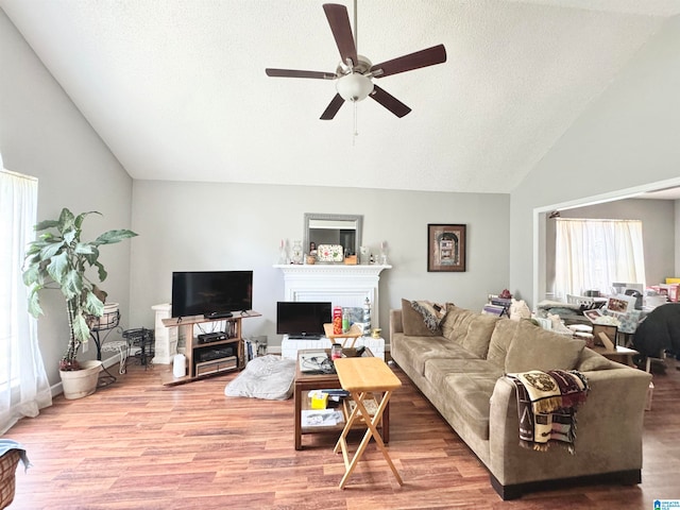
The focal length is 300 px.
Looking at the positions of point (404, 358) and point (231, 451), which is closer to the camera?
point (231, 451)

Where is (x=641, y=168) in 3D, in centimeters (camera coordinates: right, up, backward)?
(314, 90, -315)

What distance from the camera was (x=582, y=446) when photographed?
6.14ft

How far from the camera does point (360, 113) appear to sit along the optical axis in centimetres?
358

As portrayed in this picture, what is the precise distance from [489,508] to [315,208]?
12.7 feet

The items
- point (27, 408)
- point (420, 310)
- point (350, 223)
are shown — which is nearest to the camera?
point (27, 408)

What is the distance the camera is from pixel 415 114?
3.60 m

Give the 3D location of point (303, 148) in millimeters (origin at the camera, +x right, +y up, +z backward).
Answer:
(-488, 1421, -4020)

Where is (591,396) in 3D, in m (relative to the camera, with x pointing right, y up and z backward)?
(1.54, -0.87, -1.85)

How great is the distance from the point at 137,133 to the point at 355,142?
2713 millimetres

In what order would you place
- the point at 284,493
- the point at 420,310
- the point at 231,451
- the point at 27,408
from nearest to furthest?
1. the point at 284,493
2. the point at 231,451
3. the point at 27,408
4. the point at 420,310

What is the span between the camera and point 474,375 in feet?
8.27

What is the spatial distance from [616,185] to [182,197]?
18.3 feet

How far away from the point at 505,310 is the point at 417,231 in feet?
5.85

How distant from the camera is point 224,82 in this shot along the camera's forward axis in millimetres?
3176

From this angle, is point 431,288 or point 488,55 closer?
point 488,55

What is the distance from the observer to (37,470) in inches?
79.9

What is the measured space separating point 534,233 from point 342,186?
301cm

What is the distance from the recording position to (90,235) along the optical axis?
368 centimetres

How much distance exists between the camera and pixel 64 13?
2623 millimetres

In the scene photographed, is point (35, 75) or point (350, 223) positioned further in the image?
point (350, 223)

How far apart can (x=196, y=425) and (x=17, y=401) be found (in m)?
1.60

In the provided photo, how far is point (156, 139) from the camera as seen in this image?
3.82 m
